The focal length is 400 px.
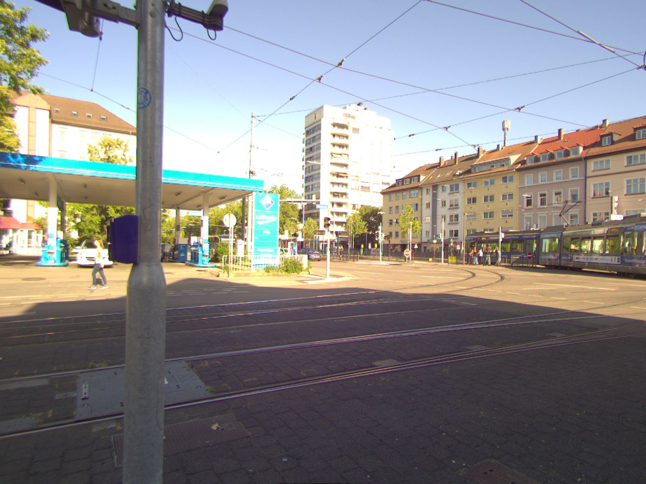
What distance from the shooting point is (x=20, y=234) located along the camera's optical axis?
45248mm

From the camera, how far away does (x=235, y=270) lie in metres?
18.0

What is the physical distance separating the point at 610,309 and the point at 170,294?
36.2 ft

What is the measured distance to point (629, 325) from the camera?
7152mm

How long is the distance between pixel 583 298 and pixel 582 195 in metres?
53.2

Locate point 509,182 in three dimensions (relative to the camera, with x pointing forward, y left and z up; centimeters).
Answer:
(6480, -3024, 929)

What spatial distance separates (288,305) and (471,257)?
33385 mm

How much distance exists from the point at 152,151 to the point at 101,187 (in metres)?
27.5

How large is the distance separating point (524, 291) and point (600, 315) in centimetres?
420

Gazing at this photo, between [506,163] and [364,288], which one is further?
[506,163]

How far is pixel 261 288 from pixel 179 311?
17.1 feet

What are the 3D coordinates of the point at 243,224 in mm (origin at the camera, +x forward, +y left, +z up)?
(33998, 6856, 1465)

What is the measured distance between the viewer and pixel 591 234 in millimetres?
26830

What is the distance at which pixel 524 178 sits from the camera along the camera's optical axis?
206ft

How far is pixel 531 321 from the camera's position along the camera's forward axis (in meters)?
7.58

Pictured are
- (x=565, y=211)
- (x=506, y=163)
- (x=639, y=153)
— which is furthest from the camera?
(x=506, y=163)

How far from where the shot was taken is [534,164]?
61.4 meters

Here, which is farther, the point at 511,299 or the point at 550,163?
the point at 550,163

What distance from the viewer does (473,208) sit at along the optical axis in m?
70.6

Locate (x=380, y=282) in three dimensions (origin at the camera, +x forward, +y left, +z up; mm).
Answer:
(15443, -2204, -1513)

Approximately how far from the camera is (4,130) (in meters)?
44.3

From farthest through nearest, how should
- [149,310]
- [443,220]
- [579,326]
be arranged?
[443,220], [149,310], [579,326]

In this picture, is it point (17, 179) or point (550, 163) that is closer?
point (17, 179)
